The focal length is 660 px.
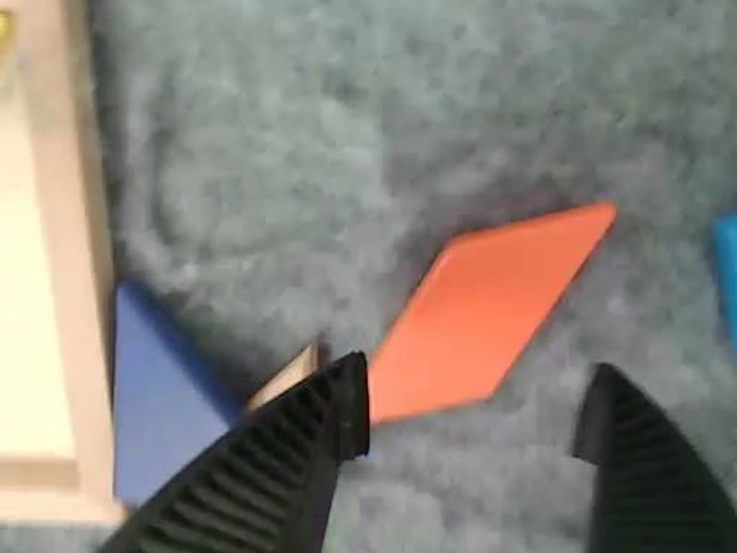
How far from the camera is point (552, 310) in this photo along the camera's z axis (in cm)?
14.7

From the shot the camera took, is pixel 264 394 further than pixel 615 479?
Yes

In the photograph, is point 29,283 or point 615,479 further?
point 29,283

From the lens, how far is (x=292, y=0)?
0.431 feet

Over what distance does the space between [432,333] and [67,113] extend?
0.284 feet

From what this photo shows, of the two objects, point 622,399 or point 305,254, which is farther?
point 305,254

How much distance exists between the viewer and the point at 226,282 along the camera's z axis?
0.152 m

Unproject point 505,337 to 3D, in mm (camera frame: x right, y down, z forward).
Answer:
(30, 14, 146)

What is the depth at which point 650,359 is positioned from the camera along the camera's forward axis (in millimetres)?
149

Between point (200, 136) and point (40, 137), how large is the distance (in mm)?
30

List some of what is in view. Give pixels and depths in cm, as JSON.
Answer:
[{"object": "purple triangle", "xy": [159, 396], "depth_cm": 15.0}, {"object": "tray", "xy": [86, 215], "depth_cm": 13.8}, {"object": "parallelogram", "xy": [492, 305], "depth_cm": 14.3}]

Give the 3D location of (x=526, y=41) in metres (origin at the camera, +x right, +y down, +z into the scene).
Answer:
(0.031, -0.047, 0.130)

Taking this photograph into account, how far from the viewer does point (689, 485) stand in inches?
3.61

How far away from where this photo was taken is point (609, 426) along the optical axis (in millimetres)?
105

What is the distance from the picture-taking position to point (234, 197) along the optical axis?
145 mm

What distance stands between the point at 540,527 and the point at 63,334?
0.400 ft

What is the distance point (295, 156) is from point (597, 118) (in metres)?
0.063

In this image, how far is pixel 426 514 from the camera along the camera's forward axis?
0.549ft
